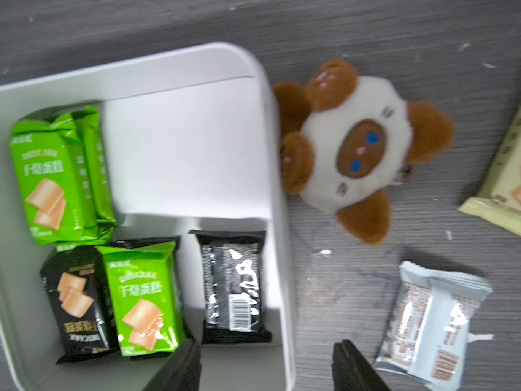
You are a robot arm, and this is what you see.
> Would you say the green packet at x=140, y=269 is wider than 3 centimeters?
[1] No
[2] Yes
2
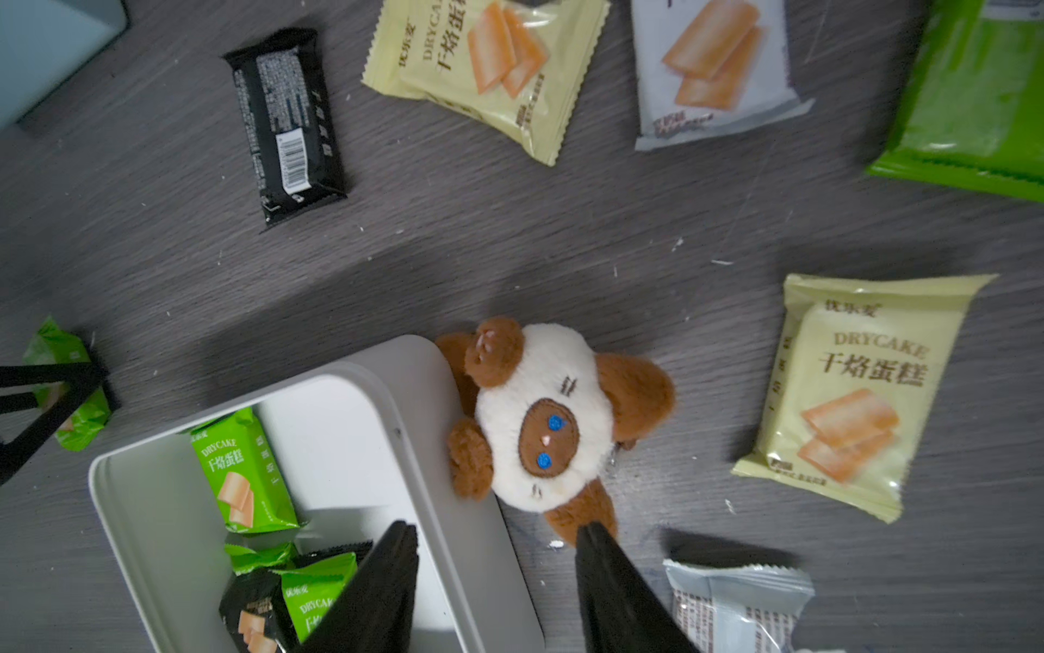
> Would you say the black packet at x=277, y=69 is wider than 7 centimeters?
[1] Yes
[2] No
2
